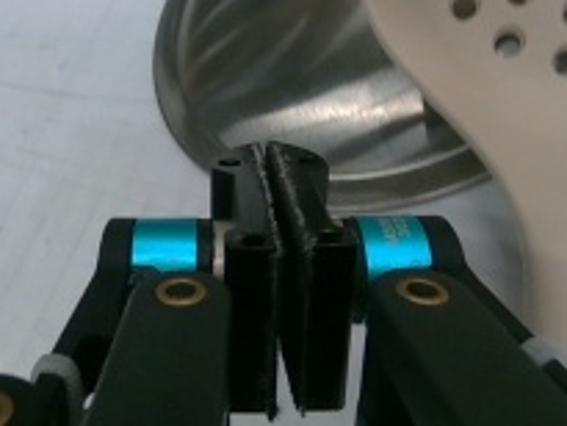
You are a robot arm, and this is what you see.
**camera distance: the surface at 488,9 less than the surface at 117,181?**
Yes.

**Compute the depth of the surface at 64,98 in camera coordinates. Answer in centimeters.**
Roughly 21.7 cm from the viewpoint.

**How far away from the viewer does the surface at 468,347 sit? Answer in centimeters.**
I'd estimate 6.5 cm.

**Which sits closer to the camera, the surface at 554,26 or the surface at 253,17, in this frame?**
The nearer one is the surface at 554,26.

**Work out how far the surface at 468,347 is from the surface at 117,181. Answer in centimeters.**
About 14.6 cm apart.

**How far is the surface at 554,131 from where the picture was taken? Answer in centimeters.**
Approximately 14.0 cm.

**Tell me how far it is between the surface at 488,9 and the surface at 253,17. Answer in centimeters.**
I'd say 7.5 cm.

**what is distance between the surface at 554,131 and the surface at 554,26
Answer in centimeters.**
2.4 cm or so.

